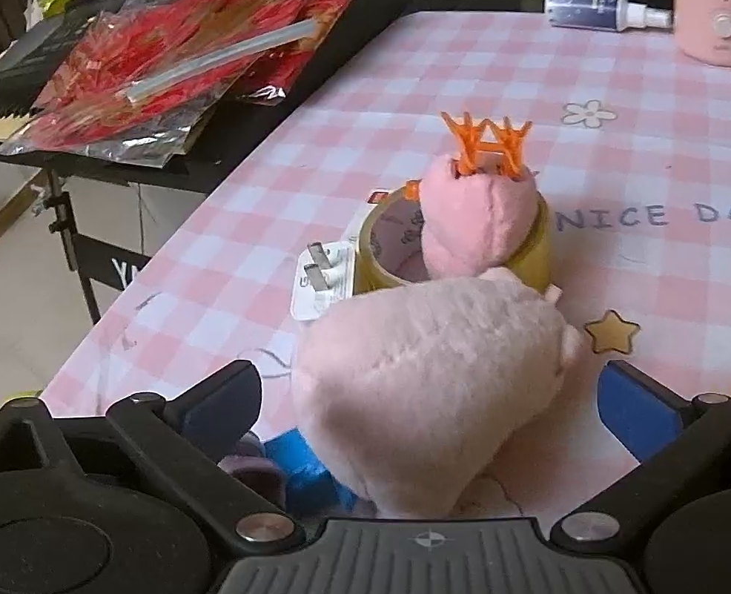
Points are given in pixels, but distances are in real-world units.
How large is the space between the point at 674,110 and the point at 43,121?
0.599 m

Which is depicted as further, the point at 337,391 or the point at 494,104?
the point at 494,104

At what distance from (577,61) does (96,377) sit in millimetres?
435

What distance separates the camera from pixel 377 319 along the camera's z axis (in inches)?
7.28

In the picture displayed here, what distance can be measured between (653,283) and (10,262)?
2.392 m

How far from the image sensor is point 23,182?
2.199 m

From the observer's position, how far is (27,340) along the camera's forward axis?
5.333 feet

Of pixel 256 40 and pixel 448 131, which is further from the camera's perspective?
pixel 256 40

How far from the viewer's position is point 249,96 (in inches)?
17.38

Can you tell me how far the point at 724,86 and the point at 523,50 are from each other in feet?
0.600

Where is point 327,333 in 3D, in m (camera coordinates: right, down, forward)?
(-0.013, 0.012, 0.189)

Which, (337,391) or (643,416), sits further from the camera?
(337,391)

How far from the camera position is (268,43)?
1.420 ft

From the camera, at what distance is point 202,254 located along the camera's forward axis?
364 millimetres

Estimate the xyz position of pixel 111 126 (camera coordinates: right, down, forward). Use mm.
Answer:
(-220, -138, 422)

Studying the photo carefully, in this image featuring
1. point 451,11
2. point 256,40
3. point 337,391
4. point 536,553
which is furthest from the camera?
point 451,11

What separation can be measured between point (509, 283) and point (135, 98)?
1.271 feet

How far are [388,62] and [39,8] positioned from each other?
3.454 feet

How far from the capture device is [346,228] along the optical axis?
0.344 m

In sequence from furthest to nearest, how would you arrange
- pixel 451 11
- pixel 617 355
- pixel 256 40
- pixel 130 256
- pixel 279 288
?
pixel 130 256
pixel 451 11
pixel 256 40
pixel 279 288
pixel 617 355

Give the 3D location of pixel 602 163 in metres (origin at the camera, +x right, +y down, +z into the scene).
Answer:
(0.150, -0.083, 0.321)

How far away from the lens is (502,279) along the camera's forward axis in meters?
0.204

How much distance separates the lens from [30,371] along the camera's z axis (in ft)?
4.984
